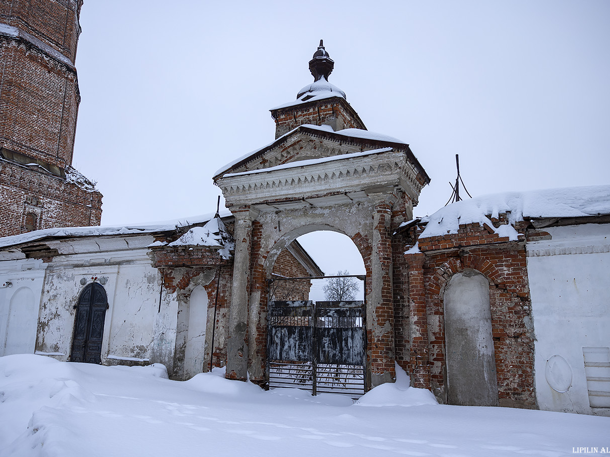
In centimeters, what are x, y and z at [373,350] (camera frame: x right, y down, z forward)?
(127, 225, 798)

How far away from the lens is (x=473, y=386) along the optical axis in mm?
7453

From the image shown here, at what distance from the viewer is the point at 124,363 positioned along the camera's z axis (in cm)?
1083

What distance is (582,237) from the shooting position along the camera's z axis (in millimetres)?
6865

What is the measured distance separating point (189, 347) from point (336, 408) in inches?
182

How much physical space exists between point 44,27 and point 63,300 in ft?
46.7

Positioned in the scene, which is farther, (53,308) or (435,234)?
(53,308)

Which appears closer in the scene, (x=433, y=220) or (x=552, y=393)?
(x=552, y=393)

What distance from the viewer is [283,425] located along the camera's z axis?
5.39 metres

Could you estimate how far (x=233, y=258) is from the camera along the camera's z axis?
32.9ft

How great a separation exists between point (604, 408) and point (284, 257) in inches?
393

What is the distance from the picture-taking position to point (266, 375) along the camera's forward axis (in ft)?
30.8

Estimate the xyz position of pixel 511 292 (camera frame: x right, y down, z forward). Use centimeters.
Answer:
(344, 107, 722)

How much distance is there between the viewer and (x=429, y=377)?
24.8ft

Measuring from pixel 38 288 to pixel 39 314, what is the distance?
0.81 meters

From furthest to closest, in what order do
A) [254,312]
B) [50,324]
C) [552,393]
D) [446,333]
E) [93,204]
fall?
1. [93,204]
2. [50,324]
3. [254,312]
4. [446,333]
5. [552,393]

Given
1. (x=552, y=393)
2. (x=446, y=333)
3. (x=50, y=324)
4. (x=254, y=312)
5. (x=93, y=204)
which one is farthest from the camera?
(x=93, y=204)

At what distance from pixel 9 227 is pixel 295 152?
13669 mm

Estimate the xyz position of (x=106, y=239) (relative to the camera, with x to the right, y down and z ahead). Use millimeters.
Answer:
(-5501, 304, 11963)

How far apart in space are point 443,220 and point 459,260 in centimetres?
76

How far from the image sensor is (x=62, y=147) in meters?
19.5

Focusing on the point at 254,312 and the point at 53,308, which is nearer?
the point at 254,312

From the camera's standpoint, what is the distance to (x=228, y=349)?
9.28 meters
